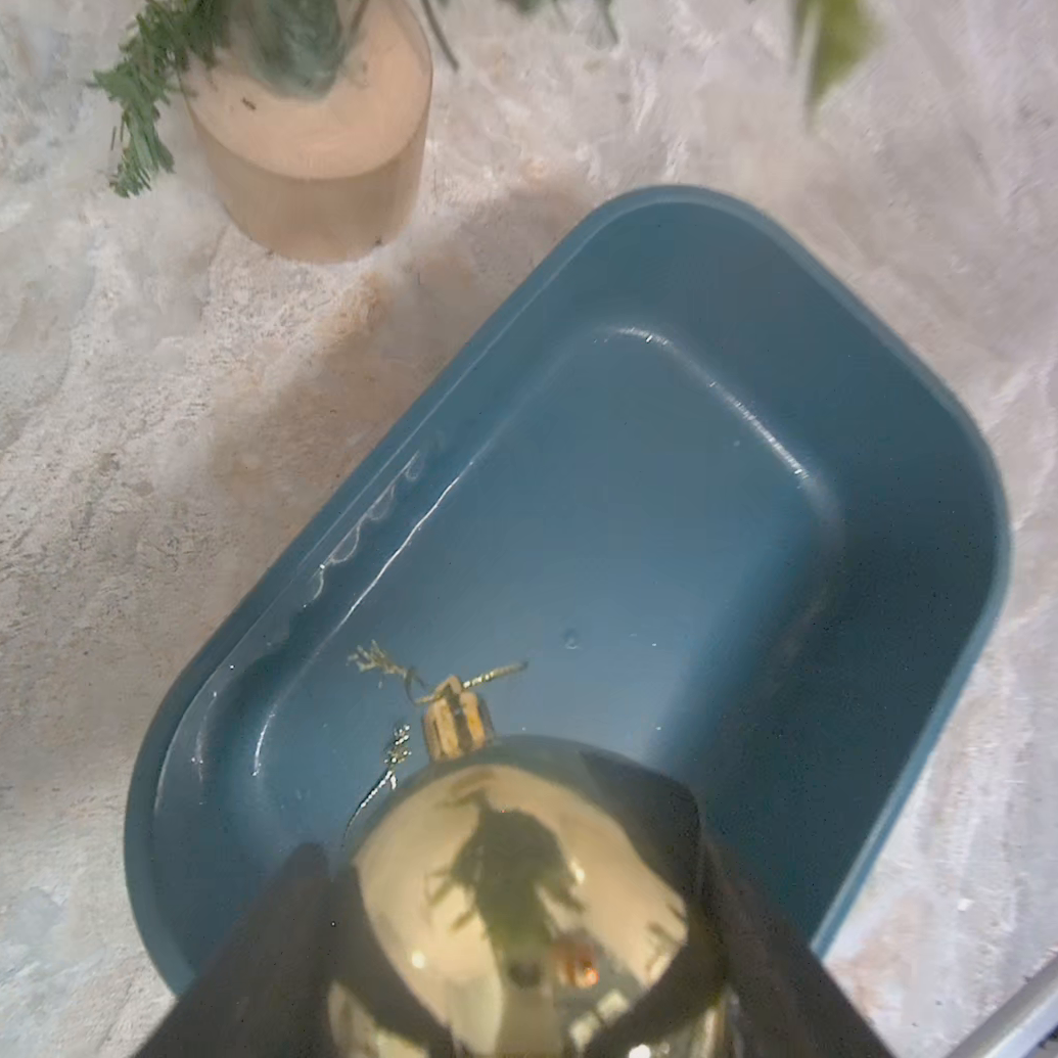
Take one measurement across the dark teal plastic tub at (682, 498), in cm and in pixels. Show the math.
Actual size ≈ 16.5 cm
Opposite edges: (341, 487), (836, 926)
Size in the image = sqrt((836 - 341)^2 + (926 - 487)^2) = 662 px
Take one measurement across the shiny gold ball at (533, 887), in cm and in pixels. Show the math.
Actual size ≈ 2.9 cm
Opposite edges: (405, 983), (621, 823)
Size in the image = sqrt((621 - 405)^2 + (983 - 823)^2) = 269 px
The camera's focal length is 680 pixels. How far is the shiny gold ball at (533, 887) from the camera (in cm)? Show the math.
Distance = focal length * actual size / size in the image = 680 * 2.9 / 269 = 7.3 cm
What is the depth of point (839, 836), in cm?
19.2
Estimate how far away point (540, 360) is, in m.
0.24
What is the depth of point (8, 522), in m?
0.21
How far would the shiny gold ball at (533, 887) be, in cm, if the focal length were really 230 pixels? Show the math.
Distance = focal length * actual size / size in the image = 230 * 2.9 / 269 = 2.5 cm
